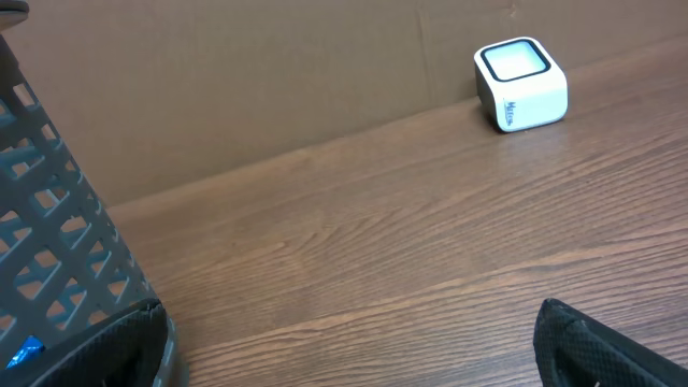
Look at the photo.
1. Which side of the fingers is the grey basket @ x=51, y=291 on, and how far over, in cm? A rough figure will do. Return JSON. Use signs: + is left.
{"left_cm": 15}
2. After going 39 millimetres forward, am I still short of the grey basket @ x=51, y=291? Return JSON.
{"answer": true}
